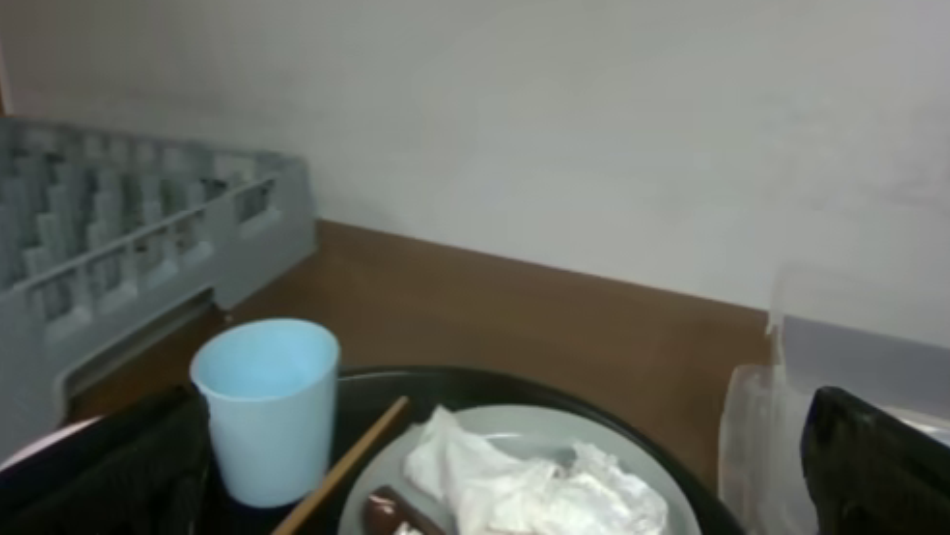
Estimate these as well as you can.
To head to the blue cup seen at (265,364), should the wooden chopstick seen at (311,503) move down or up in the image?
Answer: up
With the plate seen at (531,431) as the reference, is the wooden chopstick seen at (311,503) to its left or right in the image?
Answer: left
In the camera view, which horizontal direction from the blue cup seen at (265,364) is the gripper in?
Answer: right
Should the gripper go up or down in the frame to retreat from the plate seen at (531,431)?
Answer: up
